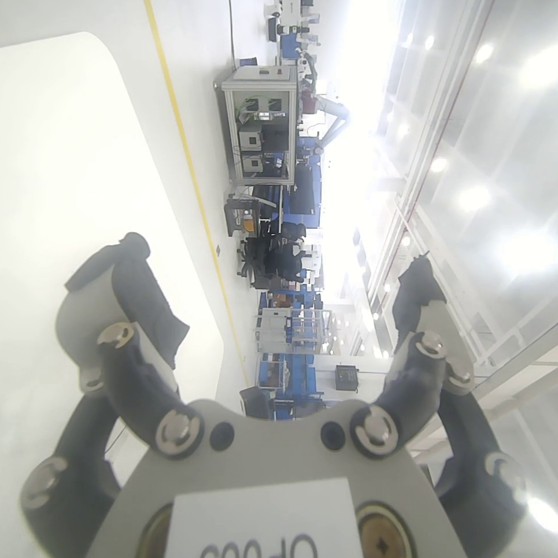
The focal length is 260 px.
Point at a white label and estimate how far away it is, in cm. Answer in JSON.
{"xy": [305, 520], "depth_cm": 5.3}
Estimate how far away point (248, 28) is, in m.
3.841
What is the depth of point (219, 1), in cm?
258.2
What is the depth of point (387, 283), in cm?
675.7
